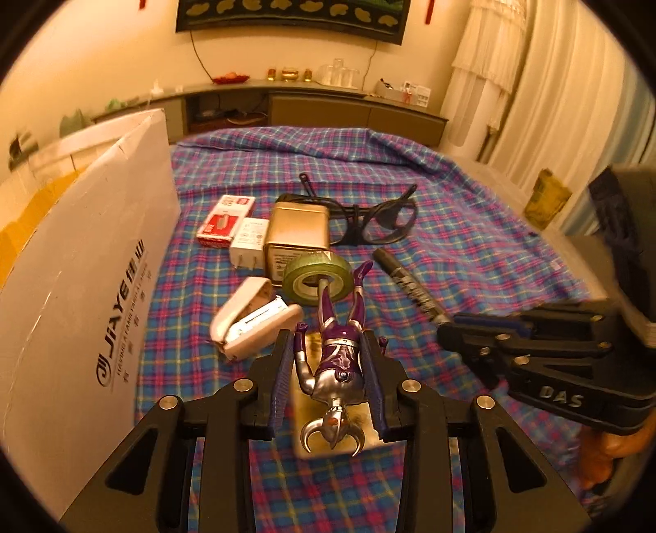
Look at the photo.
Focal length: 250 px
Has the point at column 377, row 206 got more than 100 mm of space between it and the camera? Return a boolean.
true
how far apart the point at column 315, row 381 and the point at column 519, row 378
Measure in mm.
92 mm
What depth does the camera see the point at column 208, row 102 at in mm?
1240 mm
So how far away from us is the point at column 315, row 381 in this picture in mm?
106 mm
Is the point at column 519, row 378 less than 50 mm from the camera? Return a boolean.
false
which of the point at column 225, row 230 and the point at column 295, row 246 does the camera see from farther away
the point at column 225, row 230
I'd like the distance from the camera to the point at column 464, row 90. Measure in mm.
1186 mm
